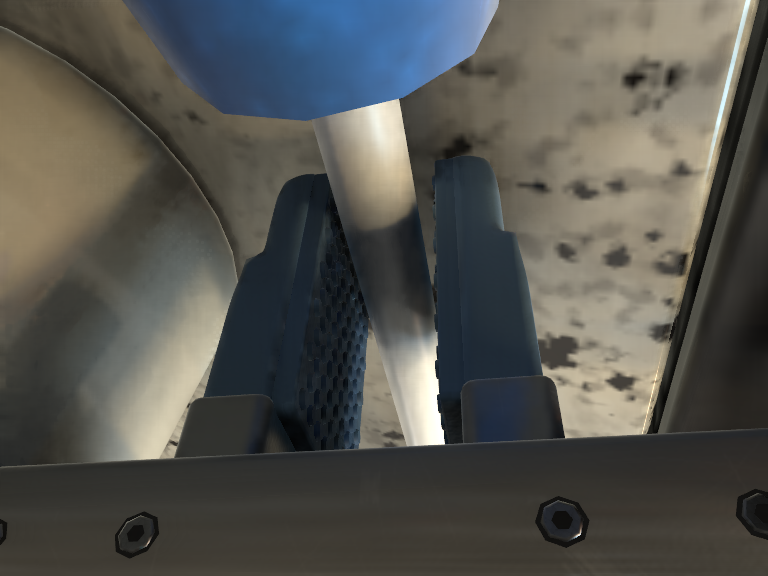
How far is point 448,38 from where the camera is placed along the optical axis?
0.07 meters

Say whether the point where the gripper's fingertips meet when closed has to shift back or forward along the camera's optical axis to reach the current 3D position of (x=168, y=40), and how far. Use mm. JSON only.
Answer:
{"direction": "back", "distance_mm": 60}

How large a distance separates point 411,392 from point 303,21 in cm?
9.8

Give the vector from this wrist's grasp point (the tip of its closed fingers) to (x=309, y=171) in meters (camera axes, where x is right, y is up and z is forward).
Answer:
(-0.020, 0.016, 0.010)

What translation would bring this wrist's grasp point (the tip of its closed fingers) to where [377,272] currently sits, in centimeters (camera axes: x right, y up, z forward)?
(-0.4, -0.7, -1.6)

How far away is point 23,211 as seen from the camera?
0.379 feet

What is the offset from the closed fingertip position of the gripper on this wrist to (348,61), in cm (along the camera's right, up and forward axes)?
(-0.7, 1.4, -6.4)

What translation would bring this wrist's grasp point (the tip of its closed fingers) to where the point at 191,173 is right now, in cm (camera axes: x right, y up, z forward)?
(-4.9, 1.7, 2.1)

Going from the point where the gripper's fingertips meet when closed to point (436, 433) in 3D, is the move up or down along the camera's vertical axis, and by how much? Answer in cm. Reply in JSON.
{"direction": "down", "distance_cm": 4.7}

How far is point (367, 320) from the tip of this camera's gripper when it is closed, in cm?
2.1

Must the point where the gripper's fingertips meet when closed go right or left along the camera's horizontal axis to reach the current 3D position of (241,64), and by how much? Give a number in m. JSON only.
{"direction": "left", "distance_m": 0.018}

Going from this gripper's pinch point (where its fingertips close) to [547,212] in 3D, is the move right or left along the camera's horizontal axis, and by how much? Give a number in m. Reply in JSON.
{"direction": "right", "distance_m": 0.031}

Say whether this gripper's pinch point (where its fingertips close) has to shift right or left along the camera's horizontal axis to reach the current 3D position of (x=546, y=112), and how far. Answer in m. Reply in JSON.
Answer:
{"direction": "right", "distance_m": 0.026}

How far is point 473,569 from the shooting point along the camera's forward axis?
2.29 inches

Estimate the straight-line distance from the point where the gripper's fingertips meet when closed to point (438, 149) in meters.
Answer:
0.02

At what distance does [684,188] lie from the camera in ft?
0.39

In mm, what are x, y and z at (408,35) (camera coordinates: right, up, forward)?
(3, 26, 67)

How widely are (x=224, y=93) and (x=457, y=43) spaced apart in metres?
0.03

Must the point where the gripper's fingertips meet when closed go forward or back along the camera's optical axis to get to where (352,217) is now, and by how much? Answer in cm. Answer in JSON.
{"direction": "back", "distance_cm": 2.5}
